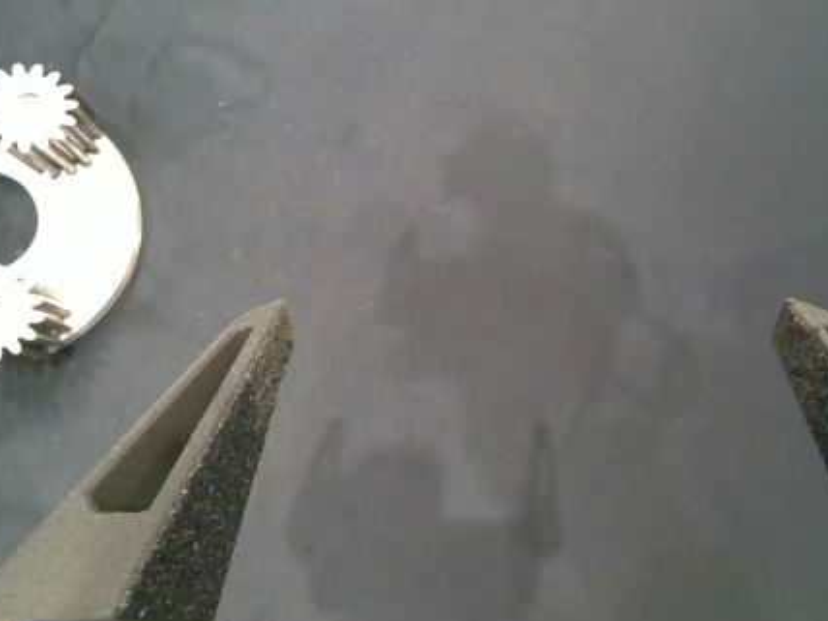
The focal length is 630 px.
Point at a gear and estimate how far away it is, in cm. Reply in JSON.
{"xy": [37, 124], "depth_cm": 28.5}
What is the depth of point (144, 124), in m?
0.319
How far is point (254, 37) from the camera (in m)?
0.333
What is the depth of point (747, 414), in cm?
34.2
